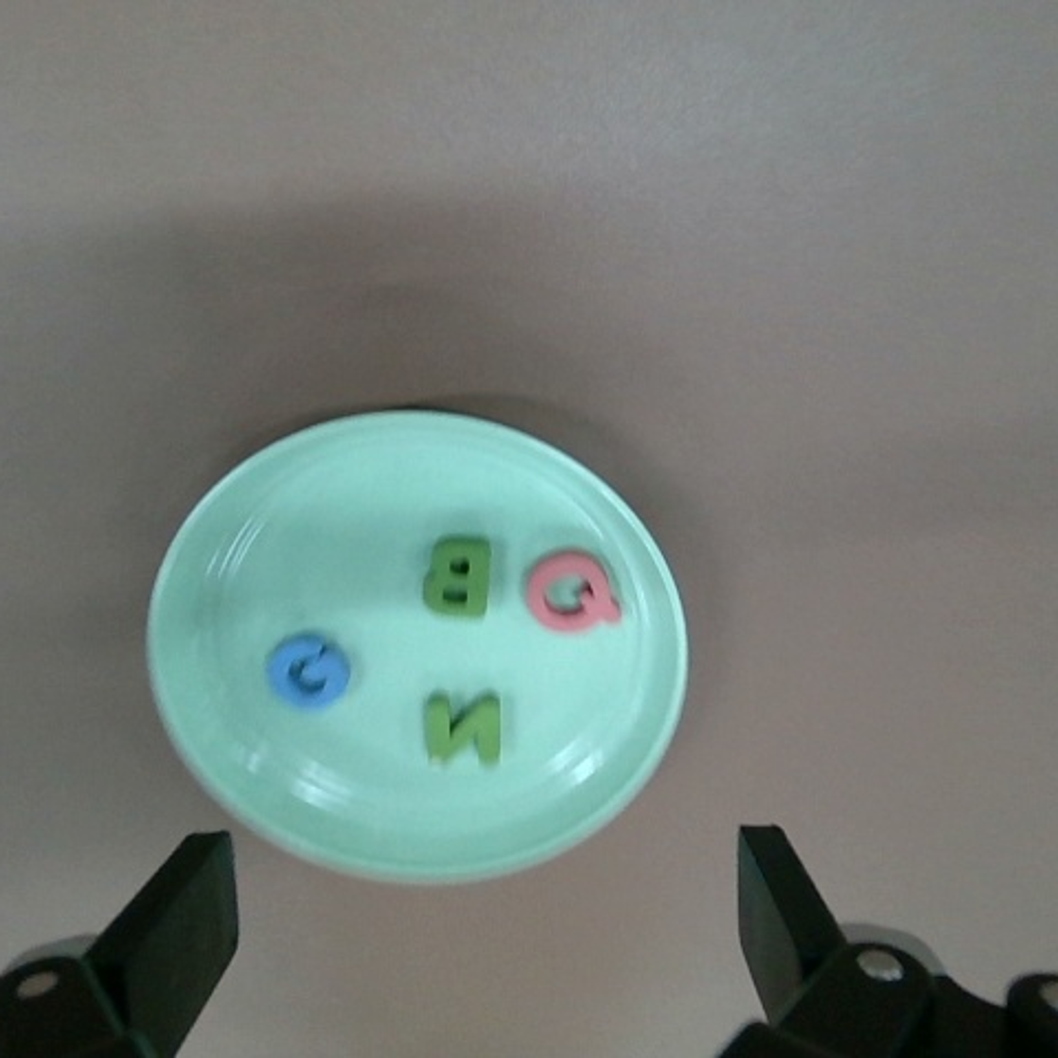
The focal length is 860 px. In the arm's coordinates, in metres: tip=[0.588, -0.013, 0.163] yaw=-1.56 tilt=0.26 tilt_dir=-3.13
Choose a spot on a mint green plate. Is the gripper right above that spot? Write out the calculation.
Mint green plate: at (314, 538)
Where the gripper would land: (508, 528)
Error right in the picture ≈ -0.072 m
Error up in the picture ≈ -0.002 m
Picture right, in the arm's axes = (cos(yaw), sin(yaw)) = (cos(-1.56), sin(-1.56)) = (0.011, -1.000)
Picture up, in the arm's axes = (-sin(yaw), cos(yaw)) = (1.000, 0.011)
Move = error right × picture right + error up × picture up = -0.072 × (0.011, -1.000) + (-0.002) × (1.000, 0.011) = (-0.003, 0.072) m
New position = tip + move = (0.588, -0.013) + (-0.003, 0.072) = (0.585, 0.059) m
Distance to move = √((-0.003)² + 0.072²) = 0.072 m
Lined up (within 0.02 m)? 0.072 ≥ 0.02, so no
